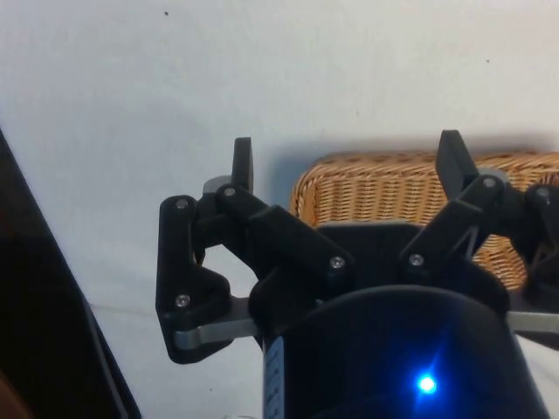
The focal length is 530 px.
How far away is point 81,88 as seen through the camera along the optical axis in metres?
0.471

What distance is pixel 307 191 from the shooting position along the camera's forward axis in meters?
0.484

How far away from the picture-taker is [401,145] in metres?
0.527

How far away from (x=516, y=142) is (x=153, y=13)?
0.362m

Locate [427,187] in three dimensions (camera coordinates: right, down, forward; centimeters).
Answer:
(15.1, -3.3, 54.9)

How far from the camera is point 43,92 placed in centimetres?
47.1

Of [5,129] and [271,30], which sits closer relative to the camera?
[271,30]

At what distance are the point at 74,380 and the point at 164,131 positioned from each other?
112.5 cm

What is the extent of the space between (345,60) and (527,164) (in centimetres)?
18.9

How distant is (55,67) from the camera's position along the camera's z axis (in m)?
0.456

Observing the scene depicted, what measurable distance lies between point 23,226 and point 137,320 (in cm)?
108.5

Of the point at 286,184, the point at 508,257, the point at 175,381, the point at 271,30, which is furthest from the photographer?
the point at 175,381

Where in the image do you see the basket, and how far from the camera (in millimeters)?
[383, 187], 547 millimeters

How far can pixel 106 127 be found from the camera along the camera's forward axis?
498 mm

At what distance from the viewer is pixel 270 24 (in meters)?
0.439

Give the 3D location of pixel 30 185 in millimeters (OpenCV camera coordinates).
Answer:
(-253, -34, 539)

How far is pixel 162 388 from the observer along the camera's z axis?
2.678 ft

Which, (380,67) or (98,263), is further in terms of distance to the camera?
(98,263)
